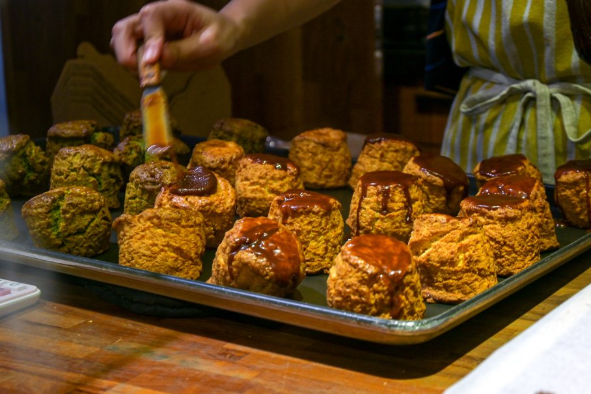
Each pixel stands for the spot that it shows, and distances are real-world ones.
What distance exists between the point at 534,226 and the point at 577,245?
13 centimetres

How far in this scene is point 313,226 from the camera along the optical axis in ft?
7.02

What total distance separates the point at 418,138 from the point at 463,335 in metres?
4.04

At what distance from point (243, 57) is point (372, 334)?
3.80 meters

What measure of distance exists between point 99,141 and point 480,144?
1.61 m

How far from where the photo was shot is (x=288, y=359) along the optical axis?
1589mm

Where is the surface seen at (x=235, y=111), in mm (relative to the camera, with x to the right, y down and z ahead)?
(-414, -589, 5180)

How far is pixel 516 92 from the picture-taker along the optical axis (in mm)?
3006

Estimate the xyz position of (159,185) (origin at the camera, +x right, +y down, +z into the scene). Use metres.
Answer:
(-0.45, -0.04, 2.49)

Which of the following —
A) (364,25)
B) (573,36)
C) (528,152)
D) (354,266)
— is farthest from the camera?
(364,25)

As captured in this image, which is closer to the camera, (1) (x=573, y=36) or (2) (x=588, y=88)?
(1) (x=573, y=36)

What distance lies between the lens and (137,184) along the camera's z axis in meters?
2.53

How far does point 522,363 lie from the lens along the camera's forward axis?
1.25 metres

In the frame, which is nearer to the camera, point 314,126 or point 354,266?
point 354,266

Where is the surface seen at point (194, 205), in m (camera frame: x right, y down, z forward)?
(-0.31, 0.03, 2.34)

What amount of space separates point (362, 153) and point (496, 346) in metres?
1.55

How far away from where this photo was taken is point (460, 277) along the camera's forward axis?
1.88m

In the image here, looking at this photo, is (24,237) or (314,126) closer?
(24,237)

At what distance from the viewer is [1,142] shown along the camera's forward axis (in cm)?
286

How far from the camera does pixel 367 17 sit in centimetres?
589

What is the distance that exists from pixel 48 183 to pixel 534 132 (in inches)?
76.2

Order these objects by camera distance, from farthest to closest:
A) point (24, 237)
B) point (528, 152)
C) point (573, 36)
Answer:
point (528, 152) → point (24, 237) → point (573, 36)

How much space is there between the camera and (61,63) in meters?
3.64
